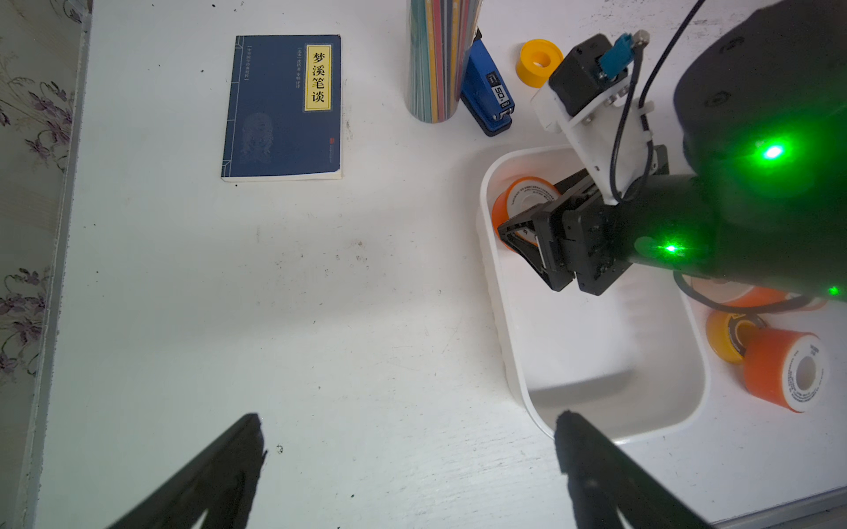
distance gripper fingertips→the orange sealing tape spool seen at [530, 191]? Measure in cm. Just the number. 26.1
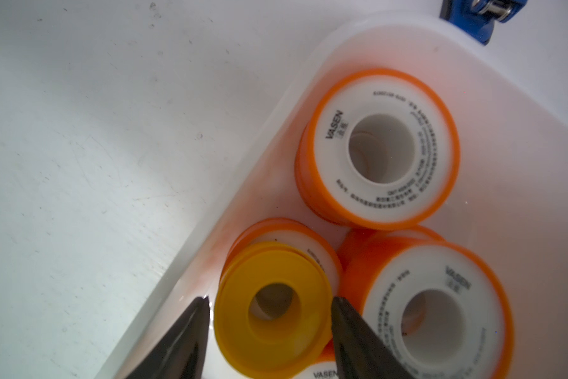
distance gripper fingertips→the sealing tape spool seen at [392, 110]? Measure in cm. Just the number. 10.3
